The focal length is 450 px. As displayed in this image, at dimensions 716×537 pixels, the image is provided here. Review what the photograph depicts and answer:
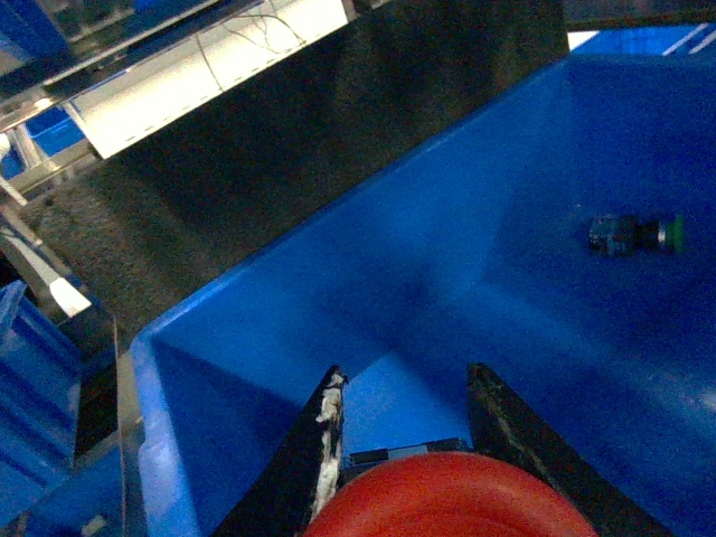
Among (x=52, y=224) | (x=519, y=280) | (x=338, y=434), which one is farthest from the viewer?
(x=519, y=280)

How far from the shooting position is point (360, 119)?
356 millimetres

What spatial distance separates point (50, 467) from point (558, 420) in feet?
1.891

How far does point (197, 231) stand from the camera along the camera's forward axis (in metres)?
0.327

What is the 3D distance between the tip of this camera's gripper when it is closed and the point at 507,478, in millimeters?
35

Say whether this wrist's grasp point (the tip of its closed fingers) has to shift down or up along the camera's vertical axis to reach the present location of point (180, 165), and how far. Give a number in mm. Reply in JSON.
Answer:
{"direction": "up", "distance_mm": 97}

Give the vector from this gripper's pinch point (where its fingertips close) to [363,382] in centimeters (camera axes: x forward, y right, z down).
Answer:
(32.0, -1.2, 7.8)

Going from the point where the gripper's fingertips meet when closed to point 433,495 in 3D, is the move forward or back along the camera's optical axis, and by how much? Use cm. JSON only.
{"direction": "back", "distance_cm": 4.0}

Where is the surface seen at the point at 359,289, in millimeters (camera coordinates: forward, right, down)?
(394, -6, 13)

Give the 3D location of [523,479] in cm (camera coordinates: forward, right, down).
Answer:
(7.0, 2.4, 3.2)

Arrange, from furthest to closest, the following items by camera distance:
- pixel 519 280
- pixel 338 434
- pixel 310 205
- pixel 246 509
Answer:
1. pixel 519 280
2. pixel 310 205
3. pixel 338 434
4. pixel 246 509

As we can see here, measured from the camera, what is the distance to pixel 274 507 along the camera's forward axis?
0.061m

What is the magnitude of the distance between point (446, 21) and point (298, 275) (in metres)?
0.237

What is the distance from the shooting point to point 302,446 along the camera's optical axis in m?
0.071

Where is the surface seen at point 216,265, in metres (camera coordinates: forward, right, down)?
(0.343, -0.114, -0.007)

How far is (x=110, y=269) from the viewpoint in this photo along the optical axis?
1.013ft

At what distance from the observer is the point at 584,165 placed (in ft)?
1.498

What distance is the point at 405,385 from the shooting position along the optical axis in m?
0.402

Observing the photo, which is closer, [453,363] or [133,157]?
[133,157]

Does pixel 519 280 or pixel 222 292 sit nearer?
pixel 222 292

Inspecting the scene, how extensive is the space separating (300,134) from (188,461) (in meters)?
0.232

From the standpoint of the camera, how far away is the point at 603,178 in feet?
1.468

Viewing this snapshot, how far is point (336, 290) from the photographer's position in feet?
1.255

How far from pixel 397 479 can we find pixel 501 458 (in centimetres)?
2.7

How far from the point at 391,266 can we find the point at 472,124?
5.54 inches

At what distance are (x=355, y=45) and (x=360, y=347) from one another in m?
0.254

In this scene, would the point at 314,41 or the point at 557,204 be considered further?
the point at 557,204
